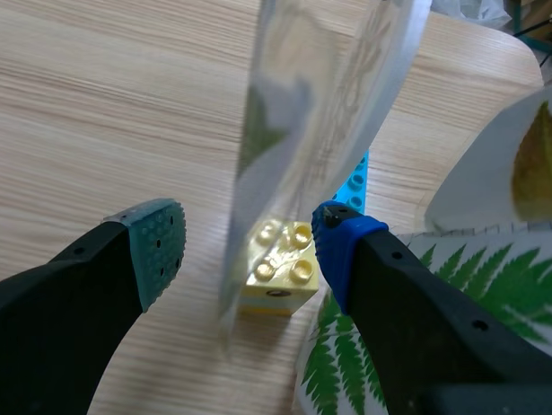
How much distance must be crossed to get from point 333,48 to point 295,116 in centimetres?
9.1

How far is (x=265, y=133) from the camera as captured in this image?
0.259 metres

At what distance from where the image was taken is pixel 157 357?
183 millimetres

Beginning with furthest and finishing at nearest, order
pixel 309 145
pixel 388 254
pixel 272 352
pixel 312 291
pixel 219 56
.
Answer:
1. pixel 219 56
2. pixel 309 145
3. pixel 272 352
4. pixel 312 291
5. pixel 388 254

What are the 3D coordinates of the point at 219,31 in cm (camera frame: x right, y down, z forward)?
(-4.8, -15.0, 29.8)

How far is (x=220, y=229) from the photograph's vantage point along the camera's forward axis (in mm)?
220

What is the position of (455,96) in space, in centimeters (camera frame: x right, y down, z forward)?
(16.2, -10.0, 31.1)

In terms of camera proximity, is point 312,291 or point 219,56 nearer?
point 312,291

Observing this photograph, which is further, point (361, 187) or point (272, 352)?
point (361, 187)

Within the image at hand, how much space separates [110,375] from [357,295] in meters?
0.150

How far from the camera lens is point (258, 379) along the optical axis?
186 millimetres

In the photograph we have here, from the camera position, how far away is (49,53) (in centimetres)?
25.8

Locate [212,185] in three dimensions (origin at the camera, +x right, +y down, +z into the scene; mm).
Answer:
(-42, -15, 233)

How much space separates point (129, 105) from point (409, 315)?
0.802ft

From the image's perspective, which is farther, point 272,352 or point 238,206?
point 238,206

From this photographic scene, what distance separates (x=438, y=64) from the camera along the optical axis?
1.075ft

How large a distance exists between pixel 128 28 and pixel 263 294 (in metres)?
0.248

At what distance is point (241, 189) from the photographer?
9.25 inches

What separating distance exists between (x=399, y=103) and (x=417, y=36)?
0.646 feet

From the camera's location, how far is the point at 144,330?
18.8 cm

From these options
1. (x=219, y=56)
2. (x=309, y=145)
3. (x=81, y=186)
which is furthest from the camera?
(x=219, y=56)

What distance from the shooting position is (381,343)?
7.5cm

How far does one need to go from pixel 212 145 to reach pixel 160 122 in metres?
0.041
